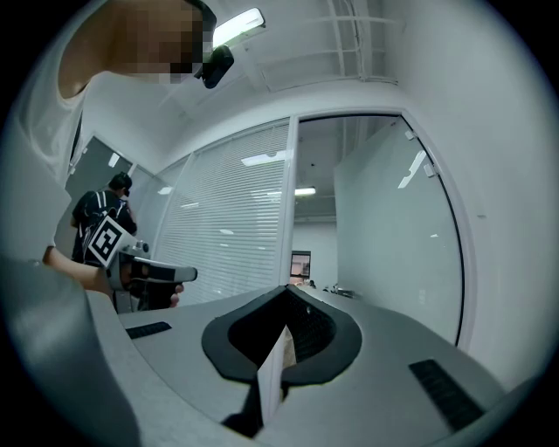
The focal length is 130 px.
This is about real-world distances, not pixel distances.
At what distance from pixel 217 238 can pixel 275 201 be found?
1.285 feet

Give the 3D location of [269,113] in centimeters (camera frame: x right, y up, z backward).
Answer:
(-11.4, 100.0, -100.5)

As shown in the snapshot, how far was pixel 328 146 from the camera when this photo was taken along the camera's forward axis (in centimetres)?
228.1

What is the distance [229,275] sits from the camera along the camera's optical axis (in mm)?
608

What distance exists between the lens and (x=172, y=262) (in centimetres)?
76.8

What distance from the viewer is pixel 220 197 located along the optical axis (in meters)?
0.808

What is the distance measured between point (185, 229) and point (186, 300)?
1.597 ft

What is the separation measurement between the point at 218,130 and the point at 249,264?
1.463 m

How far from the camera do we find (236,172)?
84.6 centimetres

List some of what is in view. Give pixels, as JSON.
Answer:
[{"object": "glass door", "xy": [393, 236]}]

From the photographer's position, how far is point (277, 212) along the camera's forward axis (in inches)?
25.30

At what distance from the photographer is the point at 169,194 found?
1122 millimetres

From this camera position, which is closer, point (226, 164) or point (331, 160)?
point (226, 164)

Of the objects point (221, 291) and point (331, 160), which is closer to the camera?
point (221, 291)

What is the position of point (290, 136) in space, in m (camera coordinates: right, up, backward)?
(0.058, 0.577, -0.800)

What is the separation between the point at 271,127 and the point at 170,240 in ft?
3.953

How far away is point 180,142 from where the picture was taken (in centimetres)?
157.6
